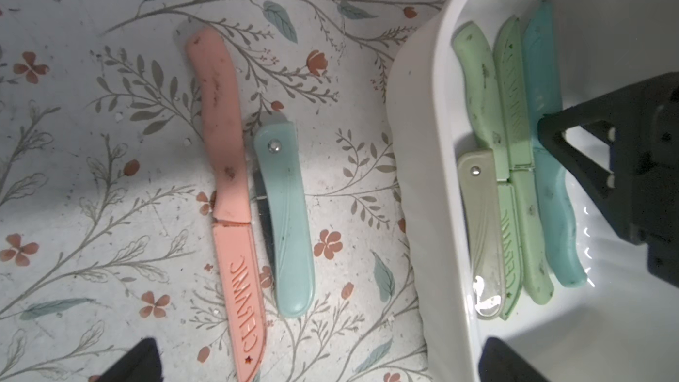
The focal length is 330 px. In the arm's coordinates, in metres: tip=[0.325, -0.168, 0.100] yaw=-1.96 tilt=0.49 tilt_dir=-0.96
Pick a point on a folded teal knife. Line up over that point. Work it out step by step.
Folded teal knife: pixel (287, 221)
Spot straight below the gripper: (278, 266)
Offset right in the image ~ 0.004 m
Offset up in the image ~ 0.021 m
Image right, in the arm's axes = (cos(yaw), sin(yaw)) = (cos(-1.96), sin(-1.96)) = (-0.379, -0.925)
Image up, in the arm's axes = (-sin(yaw), cos(yaw)) = (0.925, -0.379)
Move = offset right * image right + offset up * image up = 0.004 * (-0.379, -0.925) + 0.021 * (0.925, -0.379) = (0.018, -0.012) m
Goal = tip + move = (0.325, -0.168) + (0.018, -0.012) = (0.343, -0.180) m
Distance to move = sqrt(0.018**2 + (-0.012)**2) = 0.022 m
Already lined up (within 0.02 m)? 0.022 >= 0.02, so no
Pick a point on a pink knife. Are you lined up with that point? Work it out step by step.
Pink knife: pixel (223, 140)
Spot straight below the gripper: (278, 266)
Offset right in the image ~ -0.027 m
Offset up in the image ~ 0.059 m
Image right, in the arm's axes = (cos(yaw), sin(yaw)) = (cos(-1.96), sin(-1.96)) = (-0.379, -0.925)
Image up, in the arm's axes = (-sin(yaw), cos(yaw)) = (0.925, -0.379)
Move = offset right * image right + offset up * image up = -0.027 * (-0.379, -0.925) + 0.059 * (0.925, -0.379) = (0.065, 0.003) m
Goal = tip + move = (0.325, -0.168) + (0.065, 0.003) = (0.390, -0.165) m
Distance to move = sqrt(0.065**2 + 0.003**2) = 0.065 m
Lined up (within 0.02 m)? 0.065 >= 0.02, so no
